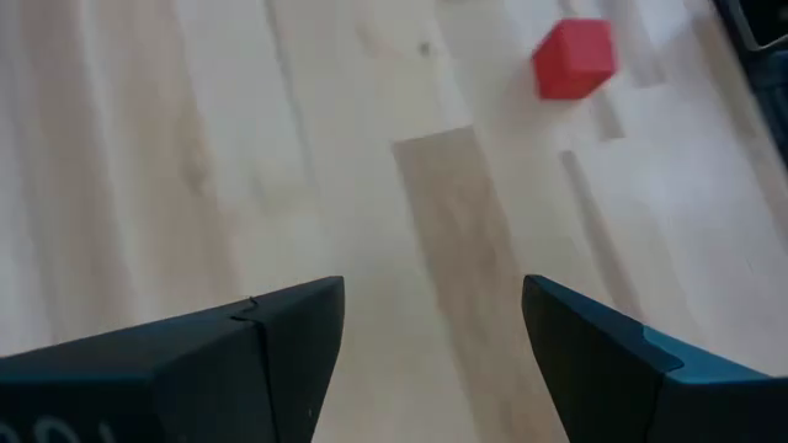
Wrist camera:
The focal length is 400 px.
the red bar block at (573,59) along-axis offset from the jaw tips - 118 mm
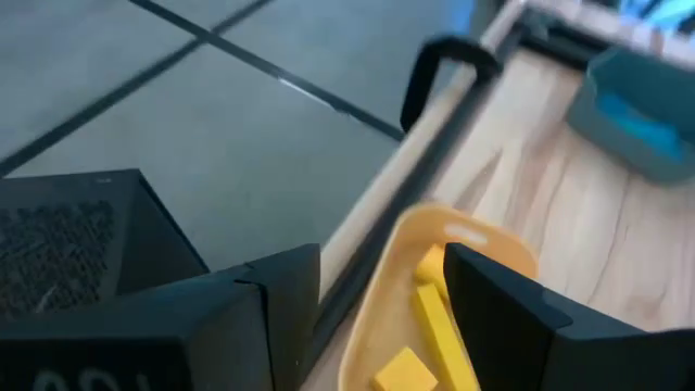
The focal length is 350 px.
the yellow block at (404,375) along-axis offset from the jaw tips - 72 mm
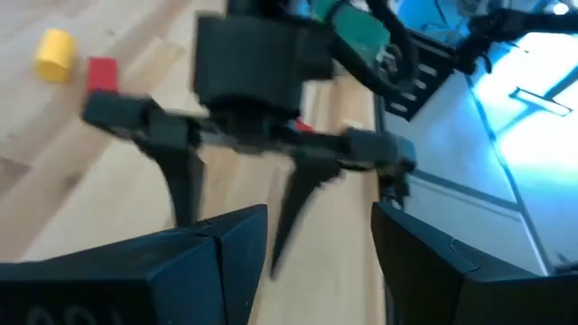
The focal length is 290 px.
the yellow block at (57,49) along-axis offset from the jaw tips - 261 mm
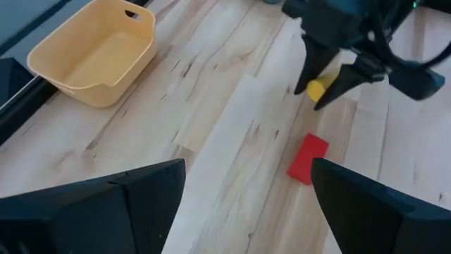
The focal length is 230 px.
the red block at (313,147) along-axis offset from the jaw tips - 165 mm
